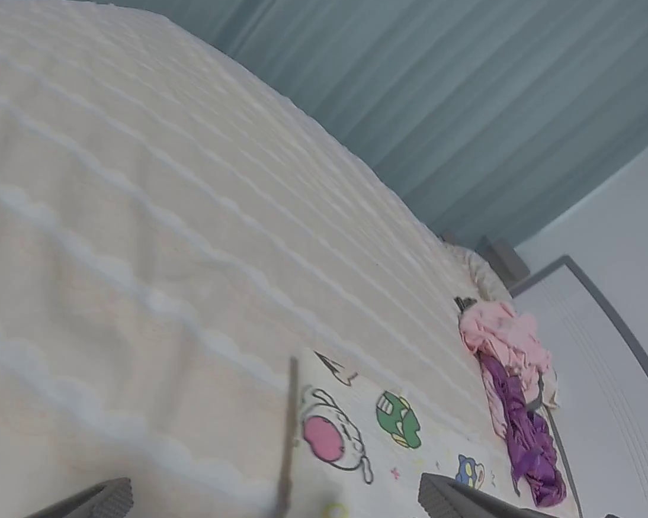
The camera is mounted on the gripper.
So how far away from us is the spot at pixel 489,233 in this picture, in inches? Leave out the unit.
66.7
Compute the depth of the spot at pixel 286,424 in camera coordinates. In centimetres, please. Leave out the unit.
17.0
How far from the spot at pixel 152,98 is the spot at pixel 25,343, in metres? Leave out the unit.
0.370
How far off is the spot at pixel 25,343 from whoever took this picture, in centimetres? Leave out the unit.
9.4
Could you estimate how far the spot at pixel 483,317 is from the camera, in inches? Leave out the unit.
26.6
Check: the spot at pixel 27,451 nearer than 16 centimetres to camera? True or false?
true
